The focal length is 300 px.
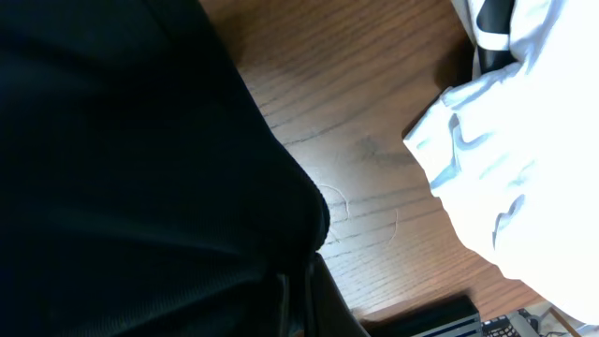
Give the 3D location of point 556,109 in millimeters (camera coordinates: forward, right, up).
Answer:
(154, 133, 30)

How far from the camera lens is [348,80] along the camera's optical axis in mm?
179

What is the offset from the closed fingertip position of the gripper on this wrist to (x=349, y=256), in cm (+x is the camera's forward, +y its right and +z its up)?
(15.4, 4.4, -3.9)

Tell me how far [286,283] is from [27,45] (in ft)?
0.574

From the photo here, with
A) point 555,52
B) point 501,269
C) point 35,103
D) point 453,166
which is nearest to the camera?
point 555,52

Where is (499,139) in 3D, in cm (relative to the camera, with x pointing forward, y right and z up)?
(17.2, 11.5, 1.6)

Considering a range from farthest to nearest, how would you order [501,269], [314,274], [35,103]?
[501,269]
[35,103]
[314,274]

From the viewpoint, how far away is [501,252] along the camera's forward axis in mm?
227

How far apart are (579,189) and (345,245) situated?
15.2cm

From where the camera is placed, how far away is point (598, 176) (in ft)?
0.575

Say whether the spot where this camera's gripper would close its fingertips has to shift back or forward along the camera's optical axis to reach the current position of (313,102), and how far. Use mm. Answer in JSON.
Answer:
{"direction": "forward", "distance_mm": 88}

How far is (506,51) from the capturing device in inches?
5.94

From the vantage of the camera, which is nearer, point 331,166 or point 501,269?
point 331,166

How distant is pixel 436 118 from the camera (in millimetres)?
194

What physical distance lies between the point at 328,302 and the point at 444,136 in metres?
0.170

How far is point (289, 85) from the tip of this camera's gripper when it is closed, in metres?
0.115

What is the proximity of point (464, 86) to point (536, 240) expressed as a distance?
12.2 centimetres

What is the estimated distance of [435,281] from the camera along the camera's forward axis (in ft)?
0.911

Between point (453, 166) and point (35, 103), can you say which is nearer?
point (35, 103)

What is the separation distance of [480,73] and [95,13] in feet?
0.655

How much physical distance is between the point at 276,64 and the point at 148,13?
68 mm

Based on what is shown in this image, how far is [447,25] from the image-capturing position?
17.0 cm

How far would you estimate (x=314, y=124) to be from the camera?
19.0 centimetres

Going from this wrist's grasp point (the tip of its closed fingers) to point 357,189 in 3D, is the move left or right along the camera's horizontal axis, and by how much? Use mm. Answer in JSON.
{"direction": "right", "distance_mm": 44}

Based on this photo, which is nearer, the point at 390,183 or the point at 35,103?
the point at 35,103

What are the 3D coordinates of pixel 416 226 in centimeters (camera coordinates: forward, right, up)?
(24.2, 9.6, -4.7)

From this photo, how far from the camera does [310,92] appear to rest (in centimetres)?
17.9
